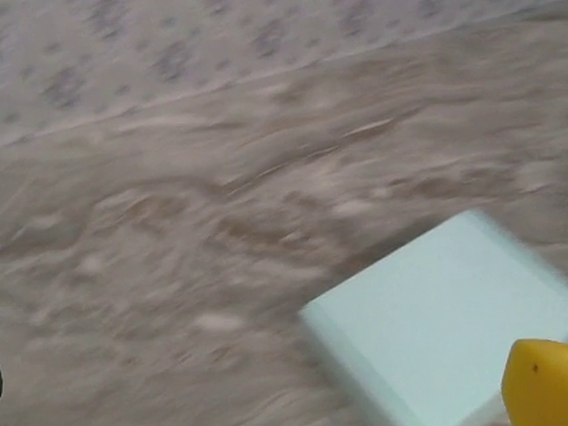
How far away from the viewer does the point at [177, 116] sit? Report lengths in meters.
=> 0.532 meters
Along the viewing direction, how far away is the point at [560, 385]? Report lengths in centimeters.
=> 8.4 centimeters
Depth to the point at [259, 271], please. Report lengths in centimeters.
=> 40.2 centimeters
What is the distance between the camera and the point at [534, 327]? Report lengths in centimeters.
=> 33.0 centimeters
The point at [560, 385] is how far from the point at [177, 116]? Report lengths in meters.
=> 0.490 meters
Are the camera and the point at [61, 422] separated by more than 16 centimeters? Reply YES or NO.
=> YES
